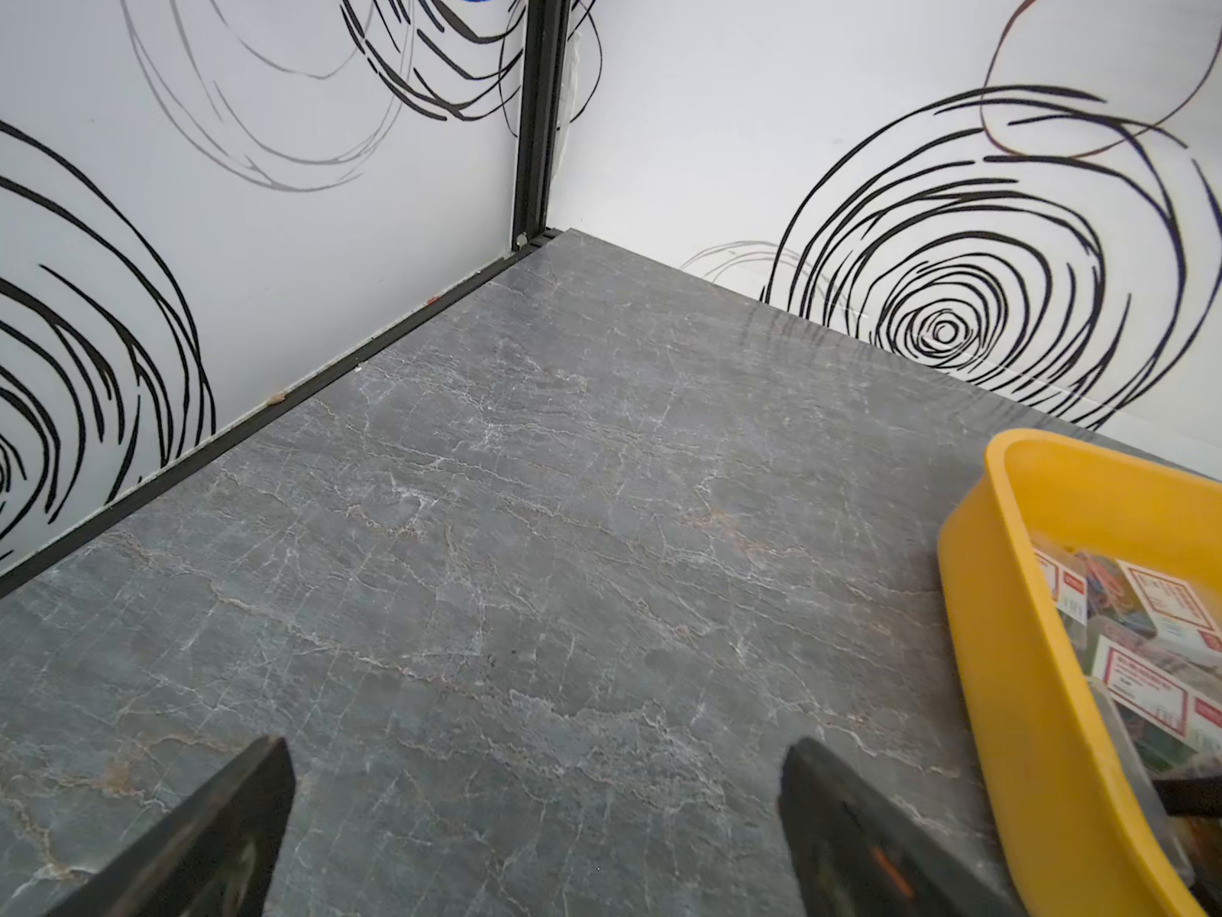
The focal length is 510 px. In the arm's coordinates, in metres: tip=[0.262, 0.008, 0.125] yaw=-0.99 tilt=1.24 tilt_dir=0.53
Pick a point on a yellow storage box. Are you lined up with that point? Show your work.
Yellow storage box: pixel (1114, 504)
Going straight down, the gripper lands at: (487, 871)
Gap right in the image ≈ 0.335 m
Gap up in the image ≈ 0.152 m
Image right, in the arm's axes = (cos(yaw), sin(yaw)) = (cos(-0.99), sin(-0.99)) = (0.549, -0.836)
Image up, in the arm's axes = (-sin(yaw), cos(yaw)) = (0.836, 0.549)
Move = gap right × image right + gap up × image up = 0.335 × (0.549, -0.836) + 0.152 × (0.836, 0.549) = (0.311, -0.197) m
New position = tip + move = (0.262, 0.008) + (0.311, -0.197) = (0.573, -0.189) m
Distance to move = √(0.311² + (-0.197)²) = 0.368 m
Lined up (within 0.02 m)? 0.368 ≥ 0.02, so no
